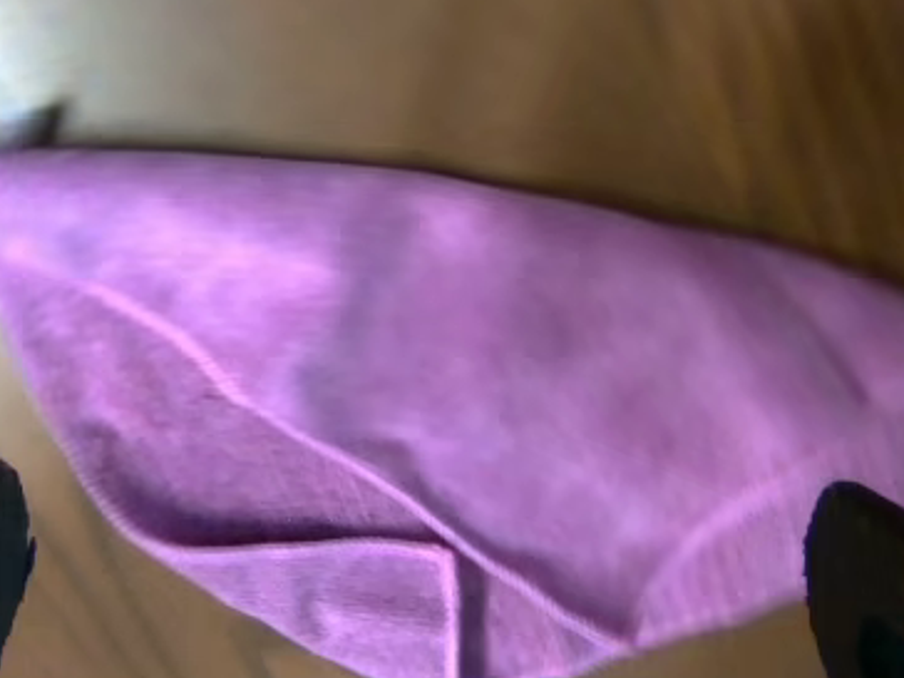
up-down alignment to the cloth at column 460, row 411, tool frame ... 9 centimetres down
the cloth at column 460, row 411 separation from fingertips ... 18 centimetres
